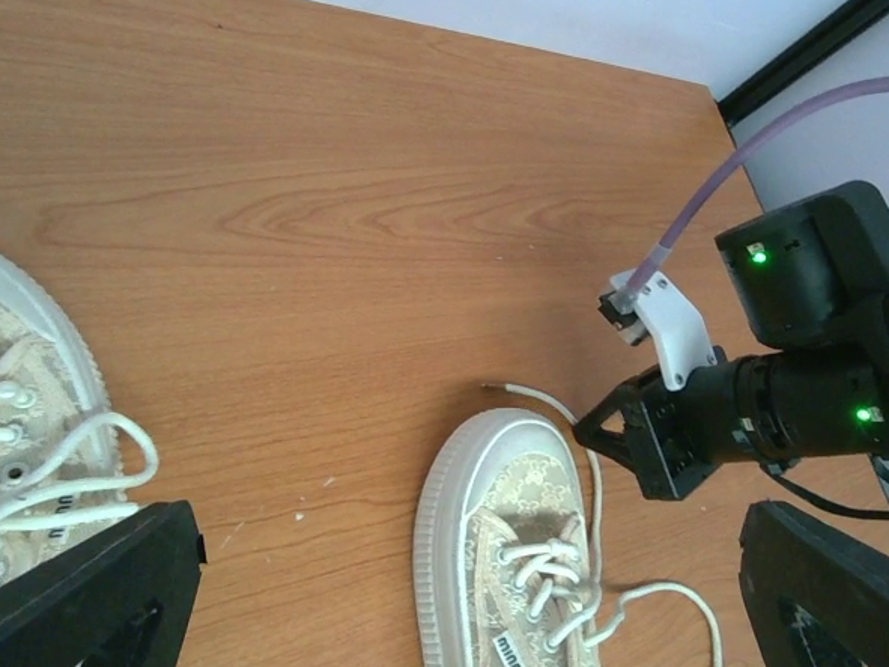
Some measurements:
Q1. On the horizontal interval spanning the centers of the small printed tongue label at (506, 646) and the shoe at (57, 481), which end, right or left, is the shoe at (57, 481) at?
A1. left

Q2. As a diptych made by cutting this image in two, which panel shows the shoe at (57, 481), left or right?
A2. left

